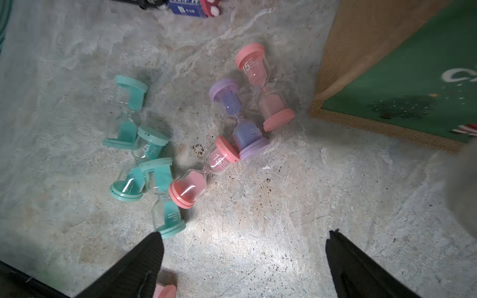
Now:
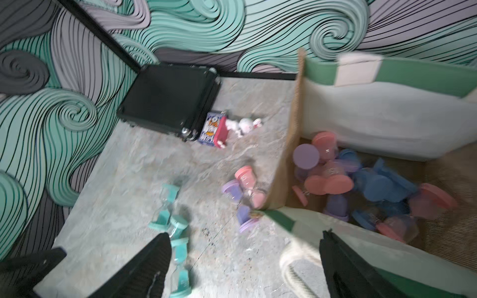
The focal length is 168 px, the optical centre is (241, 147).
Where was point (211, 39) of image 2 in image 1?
out of view
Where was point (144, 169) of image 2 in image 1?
[84, 64]
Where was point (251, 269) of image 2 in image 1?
[270, 192]
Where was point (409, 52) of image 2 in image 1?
out of view
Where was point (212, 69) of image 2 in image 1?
out of view
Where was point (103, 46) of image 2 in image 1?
out of view
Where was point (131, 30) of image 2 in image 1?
out of view
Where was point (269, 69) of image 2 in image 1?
out of view
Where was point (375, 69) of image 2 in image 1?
out of view
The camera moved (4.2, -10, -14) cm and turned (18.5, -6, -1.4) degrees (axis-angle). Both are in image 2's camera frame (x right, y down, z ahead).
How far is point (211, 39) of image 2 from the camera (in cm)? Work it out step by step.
Same point in image 1: out of view, so can't triangulate
Depth ≈ 48.4 cm
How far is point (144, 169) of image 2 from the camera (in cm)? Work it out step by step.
Same point in image 1: (84, 64)
Lens distortion: small, but non-square pixels can throw off triangulation
Depth ≈ 49.6 cm
